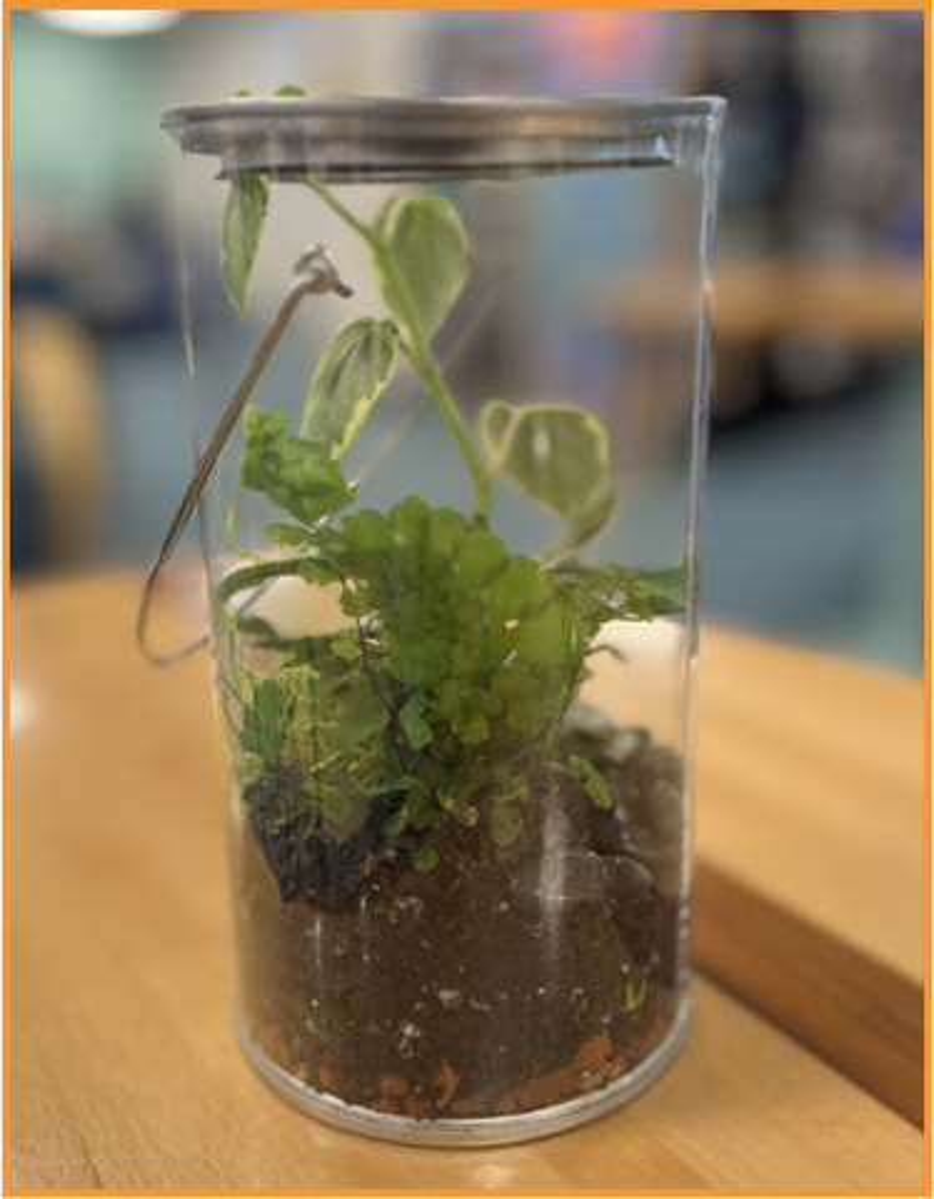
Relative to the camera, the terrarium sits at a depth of 31.4 cm.
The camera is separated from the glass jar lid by 30.4 cm.
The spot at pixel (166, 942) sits 41.8 cm from the camera.
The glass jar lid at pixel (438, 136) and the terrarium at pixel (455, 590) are 7.7 cm apart.
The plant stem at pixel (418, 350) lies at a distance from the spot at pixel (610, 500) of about 5.5 cm.
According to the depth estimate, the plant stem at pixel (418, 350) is 35.8 cm from the camera.
